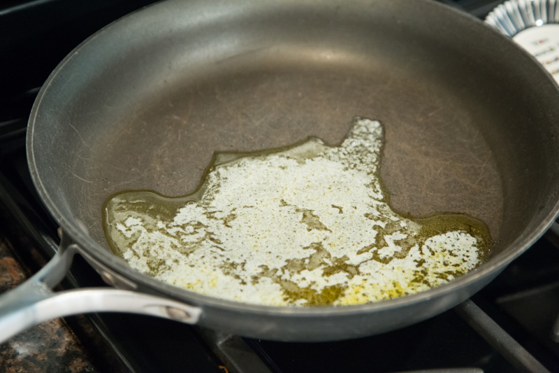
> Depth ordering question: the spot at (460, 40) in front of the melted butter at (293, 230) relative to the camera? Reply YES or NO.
NO.
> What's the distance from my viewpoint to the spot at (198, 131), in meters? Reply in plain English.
From the lens, the spot at (198, 131) is about 0.460 m away.
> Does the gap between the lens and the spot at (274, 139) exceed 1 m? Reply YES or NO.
NO.
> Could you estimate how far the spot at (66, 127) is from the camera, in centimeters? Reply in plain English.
From the lens, the spot at (66, 127) is about 42.2 cm away.
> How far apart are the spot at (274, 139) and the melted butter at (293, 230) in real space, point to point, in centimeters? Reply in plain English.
The melted butter at (293, 230) lies at a distance from the spot at (274, 139) of about 8.0 cm.
